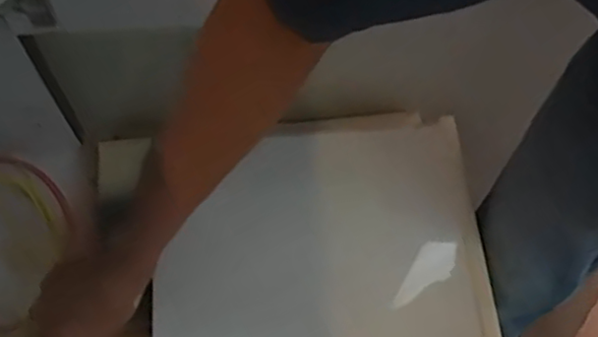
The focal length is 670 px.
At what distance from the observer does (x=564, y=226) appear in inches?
22.60

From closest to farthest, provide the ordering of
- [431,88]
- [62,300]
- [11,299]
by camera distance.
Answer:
[62,300]
[11,299]
[431,88]

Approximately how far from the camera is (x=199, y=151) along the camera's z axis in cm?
46.7

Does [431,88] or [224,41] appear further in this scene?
[431,88]

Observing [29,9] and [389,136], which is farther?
[389,136]

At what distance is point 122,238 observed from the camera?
0.516m

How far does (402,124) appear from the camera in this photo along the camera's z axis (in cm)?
78.3

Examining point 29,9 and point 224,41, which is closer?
point 224,41

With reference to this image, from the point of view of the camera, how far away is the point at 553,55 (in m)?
0.746

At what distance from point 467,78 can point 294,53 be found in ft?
1.246

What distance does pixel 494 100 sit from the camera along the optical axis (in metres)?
0.773

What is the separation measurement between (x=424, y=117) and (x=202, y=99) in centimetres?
40.3

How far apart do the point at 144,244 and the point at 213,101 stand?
5.44 inches

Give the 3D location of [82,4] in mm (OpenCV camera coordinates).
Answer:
(-227, -171, 688)

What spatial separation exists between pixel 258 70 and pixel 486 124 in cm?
41.9

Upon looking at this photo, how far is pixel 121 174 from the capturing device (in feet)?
2.494

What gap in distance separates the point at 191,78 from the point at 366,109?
0.375m

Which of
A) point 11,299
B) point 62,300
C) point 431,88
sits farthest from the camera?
point 431,88

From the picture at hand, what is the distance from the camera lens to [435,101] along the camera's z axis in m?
0.781

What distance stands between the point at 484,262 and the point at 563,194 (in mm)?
147

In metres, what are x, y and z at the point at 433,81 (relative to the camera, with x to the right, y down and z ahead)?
(0.150, -0.098, 0.770)

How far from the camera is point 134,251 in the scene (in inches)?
20.31

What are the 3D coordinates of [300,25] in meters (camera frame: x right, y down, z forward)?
(0.000, -0.076, 0.356)
